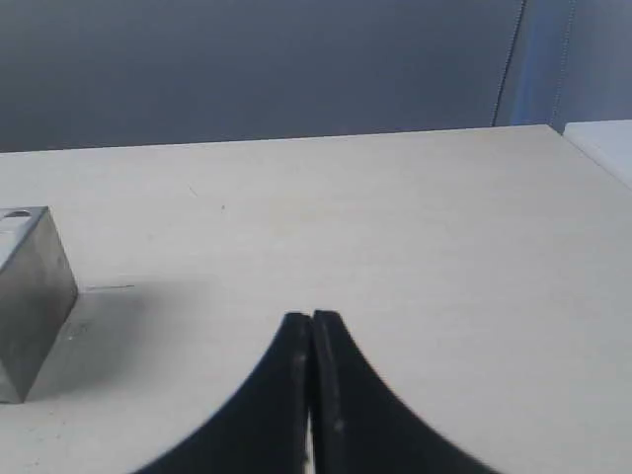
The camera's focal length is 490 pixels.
The rack @ (30, 296) lies at roughly 34 centimetres from the camera.
The spot at pixel (196, 279) lies at roughly 43 centimetres from the camera.
The spot at pixel (204, 99) lies at roughly 91 centimetres from the camera.
The spot at pixel (366, 296) lies at roughly 40 centimetres from the camera.
The spot at pixel (358, 86) lies at roughly 89 centimetres from the camera.
